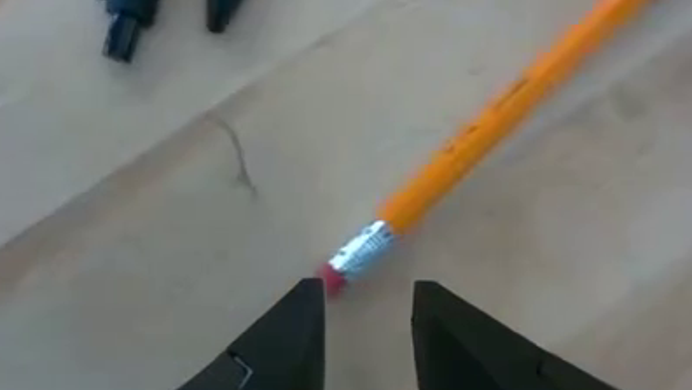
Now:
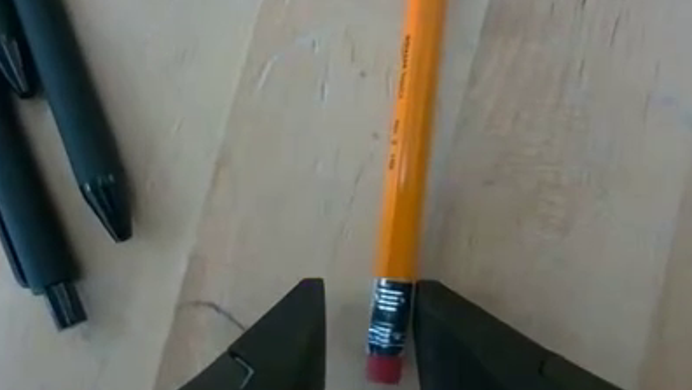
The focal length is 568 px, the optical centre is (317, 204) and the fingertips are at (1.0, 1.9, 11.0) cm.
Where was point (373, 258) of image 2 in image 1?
[380, 199]
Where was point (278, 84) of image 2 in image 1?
[412, 23]
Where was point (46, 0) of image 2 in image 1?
out of view
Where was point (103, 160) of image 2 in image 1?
out of view
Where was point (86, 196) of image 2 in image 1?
out of view
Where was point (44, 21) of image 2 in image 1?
out of view
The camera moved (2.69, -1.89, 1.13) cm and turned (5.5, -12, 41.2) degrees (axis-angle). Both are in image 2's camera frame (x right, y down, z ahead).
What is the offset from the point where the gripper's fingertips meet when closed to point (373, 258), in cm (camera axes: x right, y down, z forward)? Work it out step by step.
In image 1: (380, 199)
Lens distortion: small
Without the rotation = (380, 199) rotated by (-5.5, 12, -41.2) degrees = (494, 166)
Disparity in x = 494 - 373 = 121 px
Pixels from centre = 494 - 317 = 177 px
Depth = (focal length * move right - pixels from centre * move ahead) / disparity = (568 * 2.69 - 177 * 1.13) / 121 = (1527.92 - 200.01) / 121 = 1327.91 / 121 = 11.0 cm
Right of the camera = (x - centre x) * depth / focal length = (373 - 317) * 11.0 / 568 = 1.1 cm
Down from the camera = (y - centre y) * depth / focal length = (258 - 204) * 11.0 / 568 = 1.0 cm
Offset = (right, down, depth) - fingertips = (1.1, 1.0, 11.0) - (1.0, 1.9, 11.0) = (0.1, -0.9, 0.0) cm
Between the fingers? yes
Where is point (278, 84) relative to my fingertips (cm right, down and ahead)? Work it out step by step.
In image 1: (412, 23)
Lens distortion: small
Without the rotation = (412, 23) rotated by (-5.5, 12, -41.2) degrees = (397, 14)
Disparity in x = 397 - 278 = 119 px
Pixels from centre = 397 - 317 = 80 px
Depth = (focal length * move right - pixels from centre * move ahead) / disparity = (568 * 2.69 - 80 * 1.13) / 119 = (1527.92 - 90.4) / 119 = 1437.52 / 119 = 12.1 cm
Right of the camera = (x - centre x) * depth / focal length = (278 - 317) * 12.1 / 568 = -0.8 cm
Down from the camera = (y - centre y) * depth / focal length = (84 - 204) * 12.1 / 568 = -2.6 cm
Offset = (right, down, depth) - fingertips = (-0.8, -2.6, 12.1) - (1.0, 1.9, 11.0) = (-1.8, -4.5, 1.1) cm
Between the fingers? no
